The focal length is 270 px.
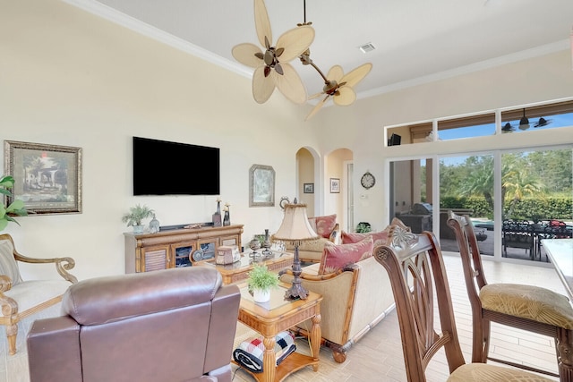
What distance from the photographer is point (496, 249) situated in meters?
5.29

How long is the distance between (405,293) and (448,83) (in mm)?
6172

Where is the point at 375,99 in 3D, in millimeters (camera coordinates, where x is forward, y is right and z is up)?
(6691, 2181, 2236)

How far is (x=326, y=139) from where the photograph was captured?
7.62 metres

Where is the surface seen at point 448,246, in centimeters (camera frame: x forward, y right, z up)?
(592, 350, -120)

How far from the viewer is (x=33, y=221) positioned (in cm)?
322

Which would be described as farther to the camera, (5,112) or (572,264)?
(5,112)

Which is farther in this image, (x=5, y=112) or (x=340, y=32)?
(x=340, y=32)

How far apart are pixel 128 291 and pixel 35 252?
3358 mm

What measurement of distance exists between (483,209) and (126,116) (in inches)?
259

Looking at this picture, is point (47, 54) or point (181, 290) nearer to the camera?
point (181, 290)

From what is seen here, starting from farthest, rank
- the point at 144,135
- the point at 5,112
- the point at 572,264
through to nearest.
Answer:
the point at 144,135 → the point at 5,112 → the point at 572,264

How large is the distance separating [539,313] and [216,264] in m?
3.05

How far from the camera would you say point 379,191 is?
663 centimetres

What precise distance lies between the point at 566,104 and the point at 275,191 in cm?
552

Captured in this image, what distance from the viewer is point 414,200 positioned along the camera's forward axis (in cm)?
622

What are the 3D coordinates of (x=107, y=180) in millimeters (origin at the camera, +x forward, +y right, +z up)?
(3816, -2494, 150)

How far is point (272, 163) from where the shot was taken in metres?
6.27

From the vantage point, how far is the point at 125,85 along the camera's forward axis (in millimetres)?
3998

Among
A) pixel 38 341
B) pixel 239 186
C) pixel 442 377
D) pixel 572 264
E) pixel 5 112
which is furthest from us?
pixel 239 186

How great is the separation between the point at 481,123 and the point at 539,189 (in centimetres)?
158

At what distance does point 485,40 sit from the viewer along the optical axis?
179 inches

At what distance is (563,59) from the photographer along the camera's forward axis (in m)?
4.64
